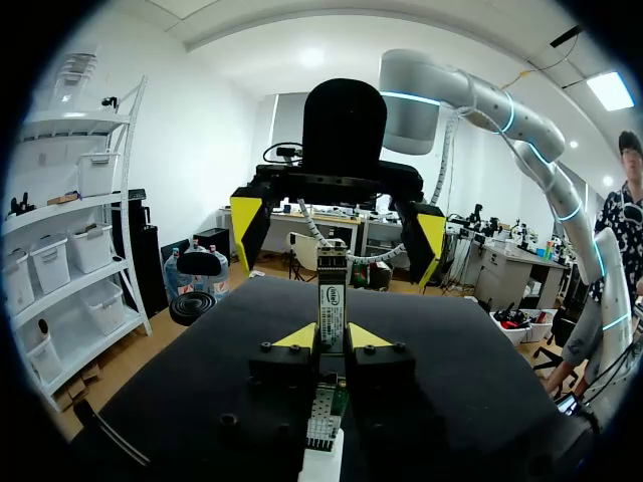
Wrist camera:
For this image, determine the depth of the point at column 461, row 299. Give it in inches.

It's about 21.1 inches away.

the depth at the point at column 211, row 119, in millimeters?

Somewhere near 1949 millimeters.

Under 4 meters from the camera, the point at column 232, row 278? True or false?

True.

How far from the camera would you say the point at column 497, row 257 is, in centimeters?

Around 142.5 centimeters.

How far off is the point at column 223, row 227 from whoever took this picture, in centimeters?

It's about 262.2 centimeters away.

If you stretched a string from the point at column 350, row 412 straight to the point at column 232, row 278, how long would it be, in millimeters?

Looks like 2324 millimeters.

